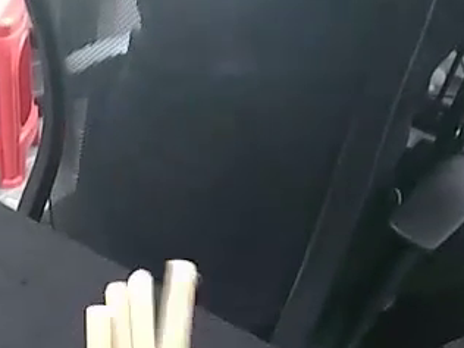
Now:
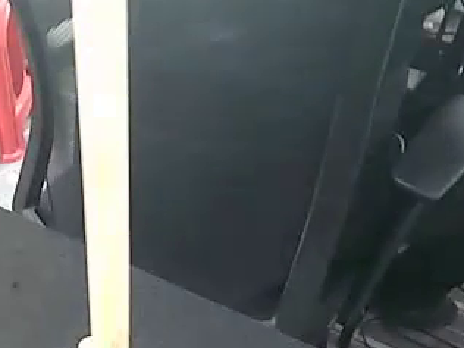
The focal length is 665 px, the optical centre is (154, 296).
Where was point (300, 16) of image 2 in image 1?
[315, 58]
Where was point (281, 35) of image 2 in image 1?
[295, 75]
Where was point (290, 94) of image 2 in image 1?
[298, 132]
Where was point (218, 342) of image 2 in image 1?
out of view
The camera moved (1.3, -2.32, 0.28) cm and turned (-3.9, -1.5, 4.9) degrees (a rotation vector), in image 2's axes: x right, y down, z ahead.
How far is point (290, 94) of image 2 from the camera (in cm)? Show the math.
Same point in image 1: (298, 132)
Lens distortion: small
With the camera's turn undone = (298, 132) rotated by (3.9, 1.5, -4.9) degrees = (302, 69)
Parallax in y = 69 − 94 = -25 px
Pixels from centre = 69 − 296 = -227 px
Depth = (focal length × move down − pixels from centre × move ahead) ÷ parallax = (665 × (-2.32) − (-227) × 0.28) ÷ (-25) = (-1542.8 − (-63.56)) ÷ (-25) = -1479.24 ÷ (-25) = 59.2 cm
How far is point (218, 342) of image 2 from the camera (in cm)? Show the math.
Same point in image 1: out of view, so can't triangulate
Depth by eye ≈ 38.8 cm
